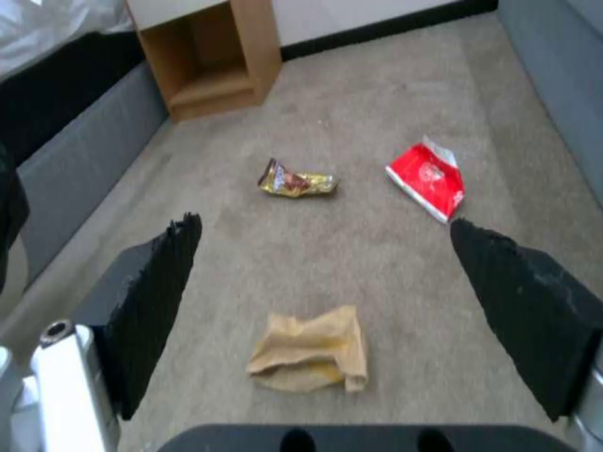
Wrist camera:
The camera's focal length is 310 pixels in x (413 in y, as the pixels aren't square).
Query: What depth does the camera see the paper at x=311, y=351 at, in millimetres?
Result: 414 millimetres
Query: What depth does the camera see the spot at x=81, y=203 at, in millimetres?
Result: 922 millimetres
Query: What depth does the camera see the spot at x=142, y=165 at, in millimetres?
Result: 1082 millimetres
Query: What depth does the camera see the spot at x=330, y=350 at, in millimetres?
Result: 406 millimetres
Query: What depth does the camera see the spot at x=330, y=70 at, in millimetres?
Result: 1157 millimetres
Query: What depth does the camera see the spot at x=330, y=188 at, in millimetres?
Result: 679 millimetres
